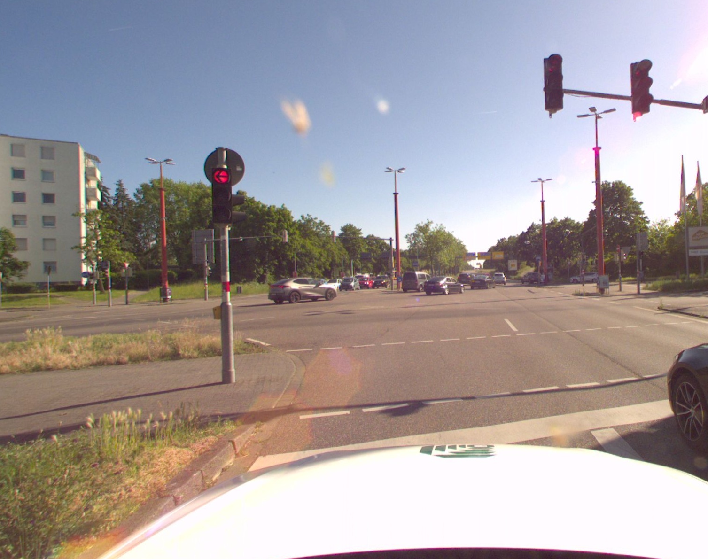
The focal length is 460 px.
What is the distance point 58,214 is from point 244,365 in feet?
216

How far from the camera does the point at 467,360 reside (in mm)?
8056

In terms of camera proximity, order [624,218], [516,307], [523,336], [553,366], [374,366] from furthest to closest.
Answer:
[624,218], [516,307], [523,336], [374,366], [553,366]

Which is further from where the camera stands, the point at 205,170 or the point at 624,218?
the point at 624,218

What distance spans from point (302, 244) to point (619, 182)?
4964 centimetres

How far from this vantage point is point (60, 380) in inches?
340

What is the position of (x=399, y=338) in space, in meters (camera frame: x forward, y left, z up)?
(11.26, -1.20, -1.45)

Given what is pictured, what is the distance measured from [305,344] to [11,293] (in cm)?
5945

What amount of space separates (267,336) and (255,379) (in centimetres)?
562

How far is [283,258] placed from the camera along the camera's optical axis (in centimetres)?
7608

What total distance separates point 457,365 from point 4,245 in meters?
57.8

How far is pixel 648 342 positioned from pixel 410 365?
5389mm

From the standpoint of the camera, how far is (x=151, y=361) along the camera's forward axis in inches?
400

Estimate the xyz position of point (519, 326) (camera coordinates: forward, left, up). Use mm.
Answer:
(12593, -4867, -1360)

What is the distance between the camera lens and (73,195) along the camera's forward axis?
6545 centimetres

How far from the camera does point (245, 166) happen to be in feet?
24.8

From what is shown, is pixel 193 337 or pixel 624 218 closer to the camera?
pixel 193 337

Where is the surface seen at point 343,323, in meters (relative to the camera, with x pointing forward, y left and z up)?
(15.50, 0.20, -1.42)

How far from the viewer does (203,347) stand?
35.0 feet

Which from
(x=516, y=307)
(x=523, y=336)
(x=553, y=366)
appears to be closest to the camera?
(x=553, y=366)

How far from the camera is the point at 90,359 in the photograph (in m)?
10.3

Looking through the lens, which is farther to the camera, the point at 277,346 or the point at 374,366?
the point at 277,346

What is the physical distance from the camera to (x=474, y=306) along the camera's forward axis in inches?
787
